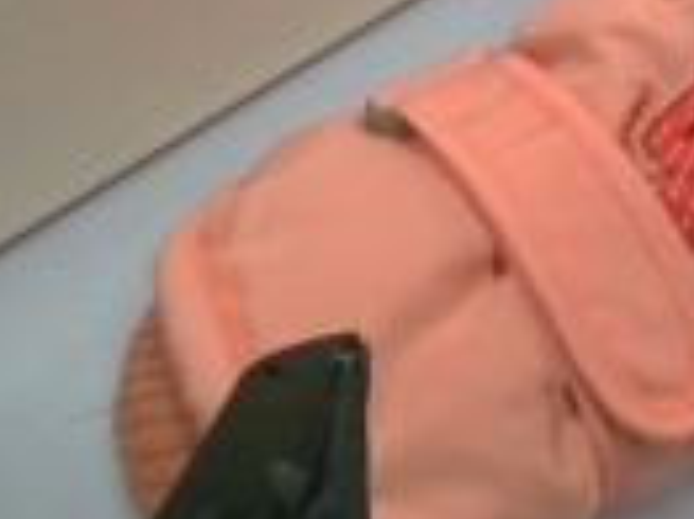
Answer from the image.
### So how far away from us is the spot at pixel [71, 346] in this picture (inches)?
8.7 inches

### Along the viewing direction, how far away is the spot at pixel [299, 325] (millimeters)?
161 millimeters

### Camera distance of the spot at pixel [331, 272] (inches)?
6.4 inches

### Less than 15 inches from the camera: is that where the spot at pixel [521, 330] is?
yes

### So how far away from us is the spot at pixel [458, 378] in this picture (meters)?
0.155 meters

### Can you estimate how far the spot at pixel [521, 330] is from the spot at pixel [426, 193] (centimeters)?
2.4 centimeters

